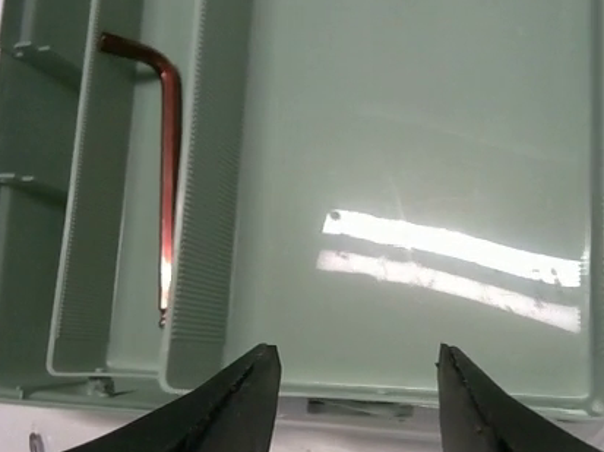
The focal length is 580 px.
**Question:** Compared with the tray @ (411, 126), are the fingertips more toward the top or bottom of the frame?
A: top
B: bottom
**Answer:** B: bottom

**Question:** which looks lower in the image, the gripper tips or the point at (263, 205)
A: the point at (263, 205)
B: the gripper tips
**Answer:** B: the gripper tips

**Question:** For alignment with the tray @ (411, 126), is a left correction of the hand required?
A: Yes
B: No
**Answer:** B: No

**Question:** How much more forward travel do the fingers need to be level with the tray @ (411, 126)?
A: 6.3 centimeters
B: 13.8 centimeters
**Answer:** B: 13.8 centimeters

